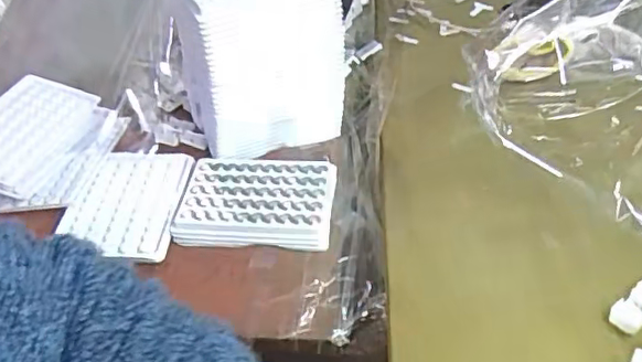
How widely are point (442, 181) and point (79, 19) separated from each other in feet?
1.590

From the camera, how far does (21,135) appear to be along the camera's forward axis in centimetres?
62.4

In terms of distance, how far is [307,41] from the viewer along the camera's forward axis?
1.856ft

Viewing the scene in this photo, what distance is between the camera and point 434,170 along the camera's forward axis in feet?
1.712

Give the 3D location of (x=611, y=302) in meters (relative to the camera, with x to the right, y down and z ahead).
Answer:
(0.188, 0.079, 0.418)

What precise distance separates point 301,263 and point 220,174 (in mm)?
114

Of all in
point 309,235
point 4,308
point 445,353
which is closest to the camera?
point 4,308

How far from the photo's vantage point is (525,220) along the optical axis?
0.474m

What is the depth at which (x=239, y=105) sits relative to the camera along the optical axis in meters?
0.567

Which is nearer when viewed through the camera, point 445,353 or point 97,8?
point 445,353

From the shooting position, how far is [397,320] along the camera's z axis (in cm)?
42.5

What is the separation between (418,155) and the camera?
0.540 metres

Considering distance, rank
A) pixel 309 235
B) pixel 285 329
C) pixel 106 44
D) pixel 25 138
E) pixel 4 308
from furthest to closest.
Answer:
1. pixel 106 44
2. pixel 25 138
3. pixel 309 235
4. pixel 285 329
5. pixel 4 308

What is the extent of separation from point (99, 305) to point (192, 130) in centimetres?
34.3

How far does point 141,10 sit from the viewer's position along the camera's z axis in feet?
2.343

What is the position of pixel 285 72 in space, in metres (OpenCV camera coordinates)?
(-0.031, -0.095, 0.567)

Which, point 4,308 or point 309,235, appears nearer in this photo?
point 4,308

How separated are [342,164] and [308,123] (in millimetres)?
52

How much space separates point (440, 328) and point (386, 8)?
440 millimetres

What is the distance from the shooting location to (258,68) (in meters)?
0.551

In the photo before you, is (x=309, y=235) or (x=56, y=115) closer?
(x=309, y=235)

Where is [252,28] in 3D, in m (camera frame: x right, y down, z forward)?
(-0.056, -0.125, 0.528)

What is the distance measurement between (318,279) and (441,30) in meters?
0.343
